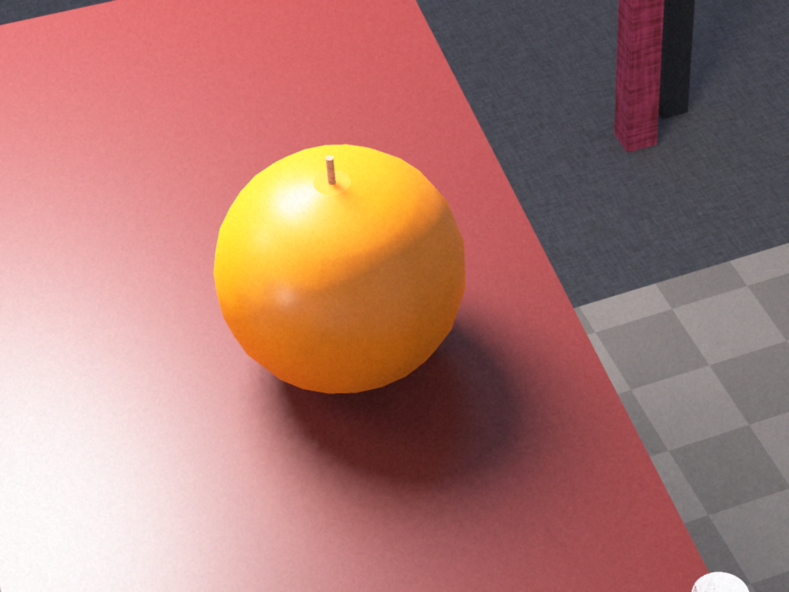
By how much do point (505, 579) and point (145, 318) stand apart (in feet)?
0.548

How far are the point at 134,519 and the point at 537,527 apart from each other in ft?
0.415

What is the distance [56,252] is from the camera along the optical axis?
738mm

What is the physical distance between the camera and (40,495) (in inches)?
25.90

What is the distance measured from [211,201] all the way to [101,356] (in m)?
0.083

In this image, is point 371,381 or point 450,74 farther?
point 450,74

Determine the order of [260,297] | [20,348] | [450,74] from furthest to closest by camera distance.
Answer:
[450,74], [20,348], [260,297]

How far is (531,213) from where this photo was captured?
216.1 cm

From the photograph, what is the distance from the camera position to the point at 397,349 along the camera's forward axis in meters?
0.644

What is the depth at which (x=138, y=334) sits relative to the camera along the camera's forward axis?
2.317ft

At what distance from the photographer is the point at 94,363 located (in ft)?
2.289

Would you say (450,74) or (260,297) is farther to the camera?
(450,74)

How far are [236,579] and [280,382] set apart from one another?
0.268 feet

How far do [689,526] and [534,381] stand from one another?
0.375m

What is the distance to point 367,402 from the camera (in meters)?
0.679

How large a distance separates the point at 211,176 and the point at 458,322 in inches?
4.73

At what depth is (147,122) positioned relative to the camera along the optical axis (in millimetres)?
786

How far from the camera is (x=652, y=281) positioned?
2080mm

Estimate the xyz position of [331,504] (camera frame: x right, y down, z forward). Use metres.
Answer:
(-0.020, 0.066, 0.649)

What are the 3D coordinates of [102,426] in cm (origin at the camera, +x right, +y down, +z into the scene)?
(-9.6, 4.3, 67.7)

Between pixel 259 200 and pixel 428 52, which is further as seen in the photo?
pixel 428 52

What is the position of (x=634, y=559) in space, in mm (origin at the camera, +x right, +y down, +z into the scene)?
(73, 80, 628)

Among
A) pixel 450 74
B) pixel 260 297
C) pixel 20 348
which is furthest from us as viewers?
pixel 450 74
